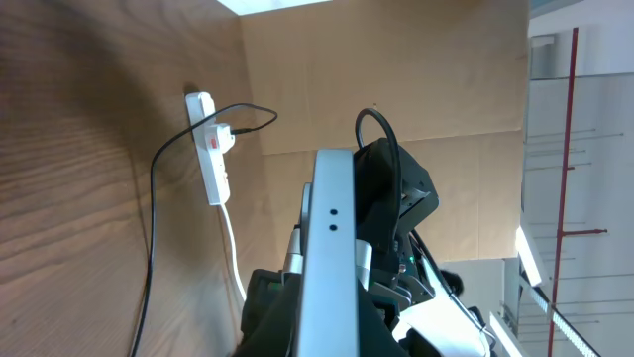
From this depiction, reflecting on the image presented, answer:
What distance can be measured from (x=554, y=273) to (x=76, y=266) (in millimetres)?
3824

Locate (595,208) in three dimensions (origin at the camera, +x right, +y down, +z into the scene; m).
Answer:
(2.482, 0.269, 2.860)

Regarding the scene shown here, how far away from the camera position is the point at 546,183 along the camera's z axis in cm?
286.6

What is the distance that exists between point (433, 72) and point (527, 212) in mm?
2697

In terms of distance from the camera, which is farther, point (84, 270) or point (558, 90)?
point (558, 90)

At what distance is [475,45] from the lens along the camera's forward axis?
852mm

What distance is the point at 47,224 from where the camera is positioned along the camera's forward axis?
0.913ft

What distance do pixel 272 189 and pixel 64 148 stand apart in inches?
29.86

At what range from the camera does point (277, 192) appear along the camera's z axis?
1.055 metres

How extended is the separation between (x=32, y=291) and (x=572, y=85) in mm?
3418

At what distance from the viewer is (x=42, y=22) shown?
0.961 ft

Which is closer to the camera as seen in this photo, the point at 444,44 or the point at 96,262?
the point at 96,262

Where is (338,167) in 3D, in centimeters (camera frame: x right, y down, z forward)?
(0.6, -0.4, 10.7)

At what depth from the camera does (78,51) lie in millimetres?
330

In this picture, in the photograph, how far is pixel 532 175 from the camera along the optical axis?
2.862 metres

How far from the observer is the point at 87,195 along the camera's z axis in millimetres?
325

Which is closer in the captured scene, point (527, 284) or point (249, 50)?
point (249, 50)
